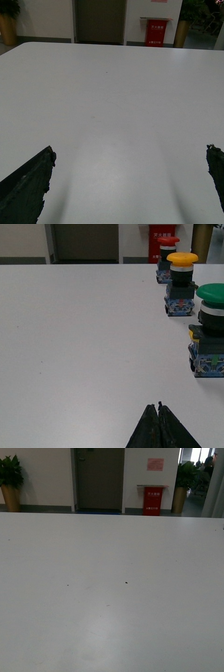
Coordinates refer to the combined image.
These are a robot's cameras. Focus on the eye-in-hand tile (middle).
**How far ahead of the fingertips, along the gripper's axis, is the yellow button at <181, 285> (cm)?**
25.9cm

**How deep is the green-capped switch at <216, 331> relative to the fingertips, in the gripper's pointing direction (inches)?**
4.8in

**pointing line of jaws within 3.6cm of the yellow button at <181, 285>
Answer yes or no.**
No

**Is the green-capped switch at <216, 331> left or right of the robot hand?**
Right

